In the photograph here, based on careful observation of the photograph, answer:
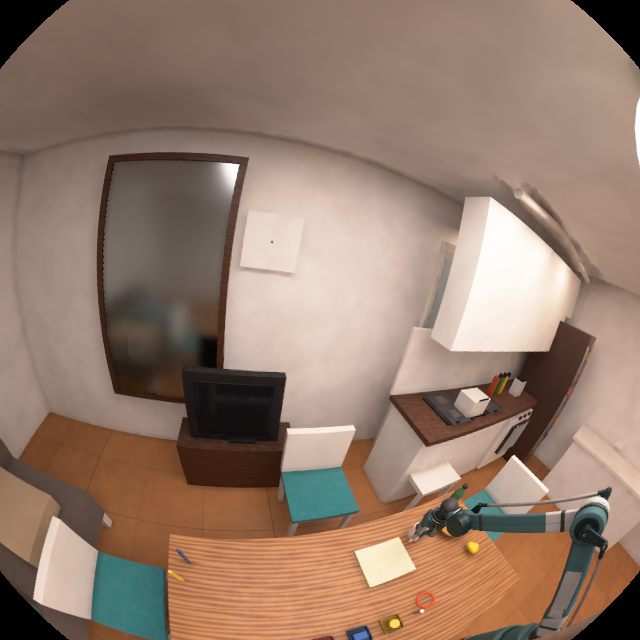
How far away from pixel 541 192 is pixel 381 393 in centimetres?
223.9

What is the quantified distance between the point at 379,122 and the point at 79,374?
2.99 m

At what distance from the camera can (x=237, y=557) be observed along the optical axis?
68.4 centimetres

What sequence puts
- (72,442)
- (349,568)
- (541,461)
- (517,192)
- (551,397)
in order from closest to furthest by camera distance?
(349,568)
(517,192)
(72,442)
(551,397)
(541,461)

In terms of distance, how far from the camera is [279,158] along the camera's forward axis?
54.78 inches

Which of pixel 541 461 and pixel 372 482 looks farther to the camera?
pixel 541 461

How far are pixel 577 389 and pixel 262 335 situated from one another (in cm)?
401.9

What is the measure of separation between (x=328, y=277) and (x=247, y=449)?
1.41m

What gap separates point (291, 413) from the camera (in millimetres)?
2172

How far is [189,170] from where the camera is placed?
1.16 m

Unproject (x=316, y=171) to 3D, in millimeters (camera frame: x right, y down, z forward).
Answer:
(-24, -1030, 1487)

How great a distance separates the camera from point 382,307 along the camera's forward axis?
2.01 meters

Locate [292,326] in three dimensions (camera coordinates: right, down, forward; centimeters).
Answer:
(-21.0, 5.0, 186.1)

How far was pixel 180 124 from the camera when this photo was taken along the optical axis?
3.452ft

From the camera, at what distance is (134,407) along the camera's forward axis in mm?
1726

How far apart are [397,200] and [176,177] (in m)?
1.59

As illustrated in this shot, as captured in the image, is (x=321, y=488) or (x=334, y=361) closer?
(x=321, y=488)

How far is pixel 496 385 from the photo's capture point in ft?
6.69

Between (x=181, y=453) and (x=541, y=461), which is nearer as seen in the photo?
(x=181, y=453)

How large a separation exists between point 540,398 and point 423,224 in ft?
8.34

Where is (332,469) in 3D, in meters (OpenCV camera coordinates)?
(0.094, 1.126, 1.610)

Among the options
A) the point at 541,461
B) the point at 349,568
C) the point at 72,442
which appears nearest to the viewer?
the point at 349,568

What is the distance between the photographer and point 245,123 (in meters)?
1.12
